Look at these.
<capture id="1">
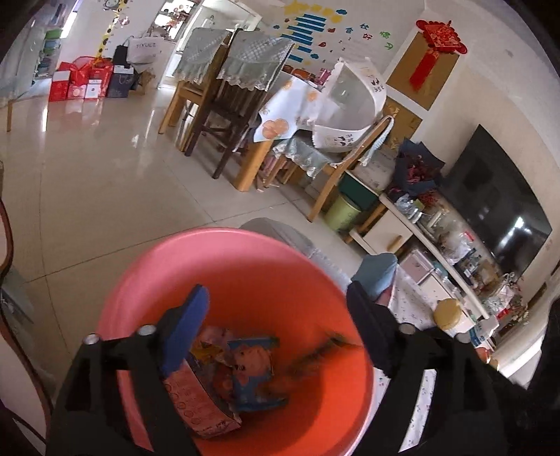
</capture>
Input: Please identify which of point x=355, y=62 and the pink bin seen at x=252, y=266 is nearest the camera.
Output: The pink bin seen at x=252, y=266.
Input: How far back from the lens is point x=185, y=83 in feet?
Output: 4.0 ft.
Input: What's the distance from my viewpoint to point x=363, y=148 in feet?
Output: 3.9 ft.
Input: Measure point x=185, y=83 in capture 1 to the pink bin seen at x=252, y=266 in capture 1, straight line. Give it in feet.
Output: 5.4 ft.
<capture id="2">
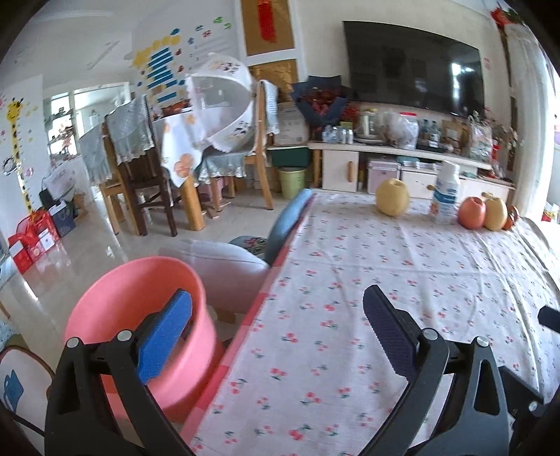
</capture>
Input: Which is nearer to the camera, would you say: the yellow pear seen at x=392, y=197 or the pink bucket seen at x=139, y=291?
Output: The pink bucket.
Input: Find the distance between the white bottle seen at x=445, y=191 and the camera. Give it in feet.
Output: 1.1 ft.
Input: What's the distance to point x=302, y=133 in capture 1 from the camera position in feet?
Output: 4.3 ft.
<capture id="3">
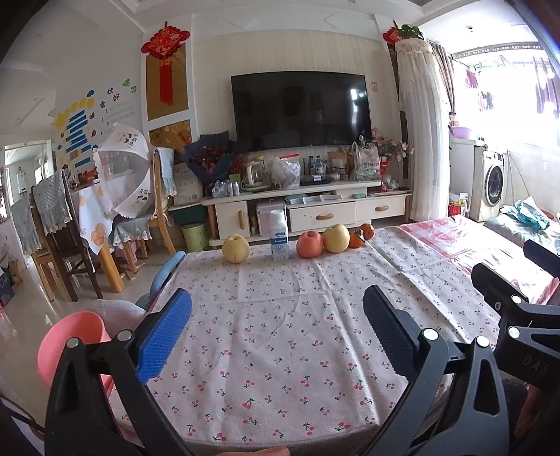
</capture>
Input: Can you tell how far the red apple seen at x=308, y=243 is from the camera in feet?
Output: 1.9 ft.
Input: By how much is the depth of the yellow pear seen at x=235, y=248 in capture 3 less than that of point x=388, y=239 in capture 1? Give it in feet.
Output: 2.5 ft.
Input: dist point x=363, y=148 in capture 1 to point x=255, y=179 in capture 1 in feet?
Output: 2.6 ft.
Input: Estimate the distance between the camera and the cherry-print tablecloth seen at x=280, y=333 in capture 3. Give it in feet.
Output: 1.1 ft.
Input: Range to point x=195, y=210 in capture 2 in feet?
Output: 4.4 ft.
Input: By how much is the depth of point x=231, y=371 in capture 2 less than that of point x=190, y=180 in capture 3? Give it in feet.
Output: 4.7 ft.
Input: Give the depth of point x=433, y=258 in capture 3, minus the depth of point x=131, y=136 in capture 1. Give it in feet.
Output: -2.5 ft.
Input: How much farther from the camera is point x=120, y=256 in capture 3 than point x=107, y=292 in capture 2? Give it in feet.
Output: 4.0 ft.
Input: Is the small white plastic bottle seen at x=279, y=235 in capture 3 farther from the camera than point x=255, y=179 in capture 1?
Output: No.
